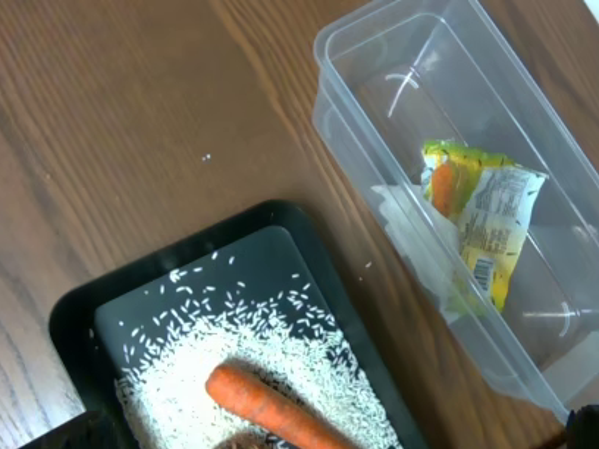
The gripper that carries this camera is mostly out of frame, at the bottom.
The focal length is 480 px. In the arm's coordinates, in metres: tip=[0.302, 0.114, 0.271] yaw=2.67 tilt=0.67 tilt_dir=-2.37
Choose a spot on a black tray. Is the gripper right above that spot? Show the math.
Black tray: at (94, 358)
Going straight down, the gripper lands at: (251, 369)
Offset right in the picture ≈ -0.110 m
Offset up in the picture ≈ 0.007 m
Picture right, in the arm's axes = (cos(yaw), sin(yaw)) = (cos(2.67), sin(2.67)) = (-0.891, 0.454)
Picture up, in the arm's axes = (-sin(yaw), cos(yaw)) = (-0.454, -0.891)
Move = offset right · picture right + offset up · picture up = -0.110 · (-0.891, 0.454) + 0.007 · (-0.454, -0.891) = (0.095, -0.056) m
Goal = tip + move = (0.302, 0.114) + (0.095, -0.056) = (0.397, 0.058) m
Length of the move = √(0.095² + (-0.056)²) = 0.110 m
Lined up (within 0.02 m)? 0.110 ≥ 0.02, so no
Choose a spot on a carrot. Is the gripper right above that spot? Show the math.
Carrot: at (238, 391)
Going straight down, the gripper lands at: (251, 369)
Offset right in the picture ≈ -0.010 m
Offset up in the picture ≈ -0.014 m
Picture right, in the arm's axes = (cos(yaw), sin(yaw)) = (cos(2.67), sin(2.67)) = (-0.891, 0.454)
Picture up, in the arm's axes = (-sin(yaw), cos(yaw)) = (-0.454, -0.891)
Move = offset right · picture right + offset up · picture up = -0.010 · (-0.891, 0.454) + (-0.014) · (-0.454, -0.891) = (0.015, 0.008) m
Goal = tip + move = (0.302, 0.114) + (0.015, 0.008) = (0.317, 0.122) m
Length of the move = √(0.015² + 0.008²) = 0.017 m
Lined up (within 0.02 m)? 0.017 < 0.02, so yes
